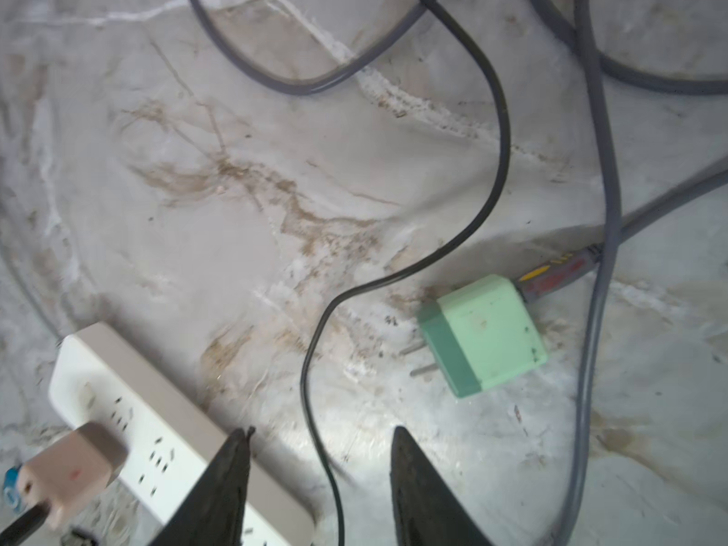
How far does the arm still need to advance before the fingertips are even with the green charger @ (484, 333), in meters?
about 0.051 m

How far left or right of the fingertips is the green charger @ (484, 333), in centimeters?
right by 7.4 cm

